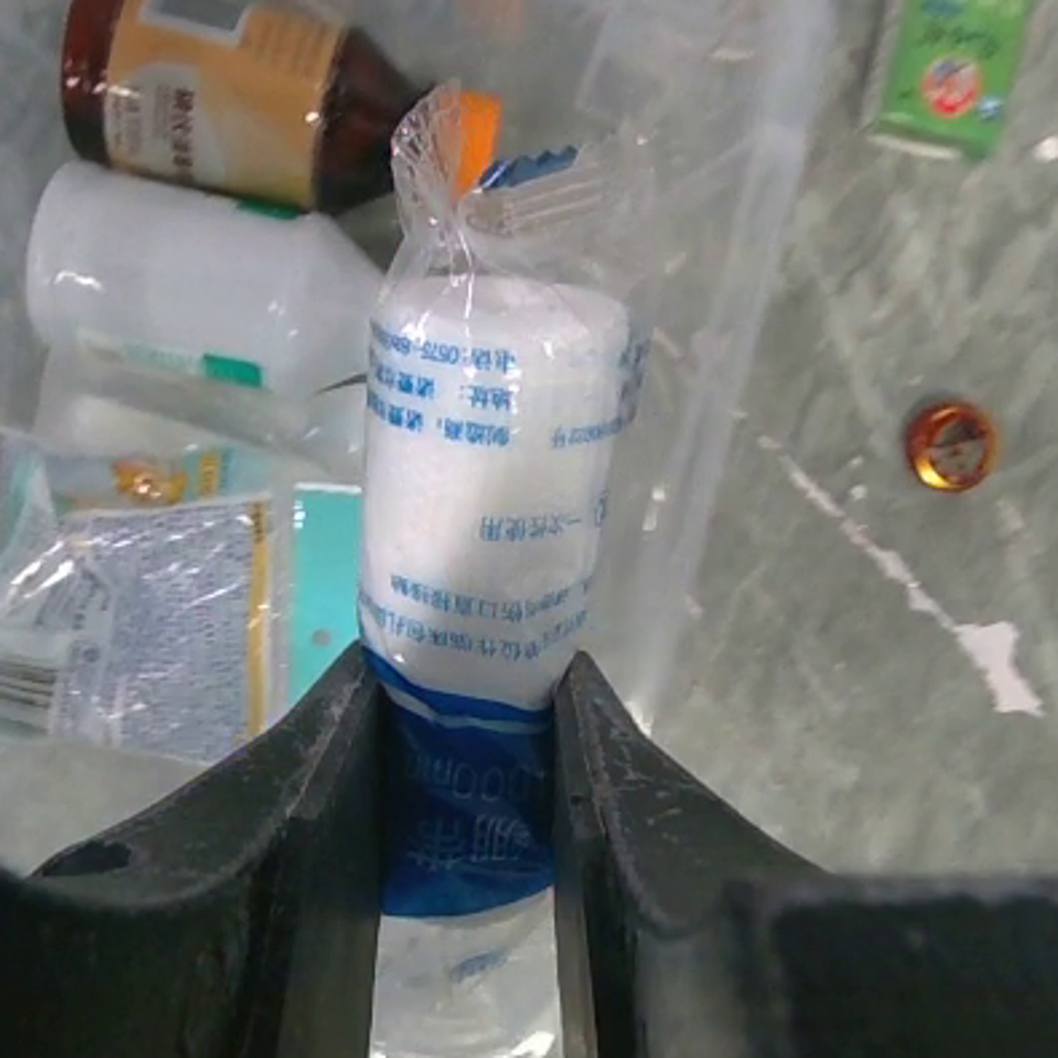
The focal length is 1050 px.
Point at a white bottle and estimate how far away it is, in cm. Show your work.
Position in the image: (154, 274)
Endpoints: (182, 374), (220, 199)
Span in pixels = sqrt((220 - 182)^2 + (374 - 199)^2) = 179 px
Actual span: about 4.2 cm
Depth = focal length * actual span / span in pixels = 1050 * 4.2 / 179 = 24.6 cm
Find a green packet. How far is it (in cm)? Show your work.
Position in the image: (944, 73)
Endpoints: (890, 12), (1025, 47)
Span in pixels = sqrt((1025 - 890)^2 + (47 - 12)^2) = 139 px
Actual span: about 3.7 cm
Depth = focal length * actual span / span in pixels = 1050 * 3.7 / 139 = 27.9 cm
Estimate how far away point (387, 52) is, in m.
0.280
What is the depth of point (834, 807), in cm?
31.9
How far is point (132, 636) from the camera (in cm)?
24.6
